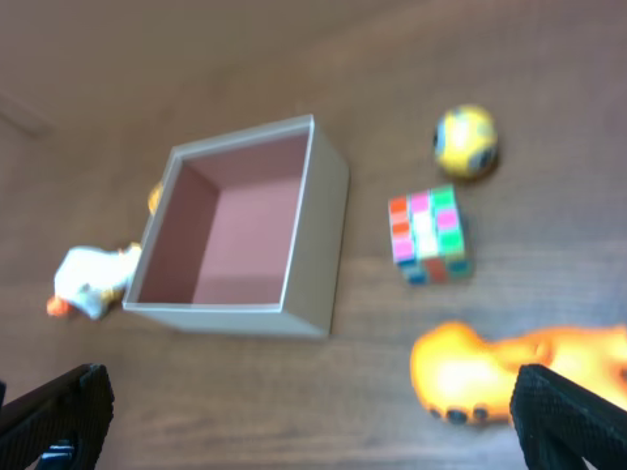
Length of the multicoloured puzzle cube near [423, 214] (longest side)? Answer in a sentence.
Physically, the multicoloured puzzle cube near [423, 214] is about 0.078 metres in length.

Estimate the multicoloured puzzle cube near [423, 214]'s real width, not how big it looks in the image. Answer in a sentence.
Width-wise, the multicoloured puzzle cube near [423, 214] comes in at 0.056 metres.

